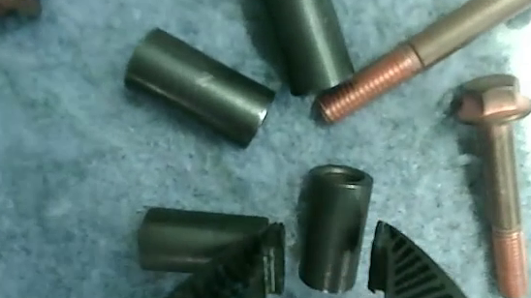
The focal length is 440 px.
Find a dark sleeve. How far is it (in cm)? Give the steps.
Pixel: (332, 214)
Endpoints: (318, 291), (341, 166)
Size in the image = sqrt((341 - 318)^2 + (291 - 166)^2) = 127 px
Physical size ≈ 3.7 cm
Distance from the camera = focal length * physical size / size in the image = 440 * 3.7 / 127 = 12.8 cm
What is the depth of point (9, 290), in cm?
13.3
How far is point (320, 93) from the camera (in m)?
0.12
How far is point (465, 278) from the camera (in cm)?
14.7
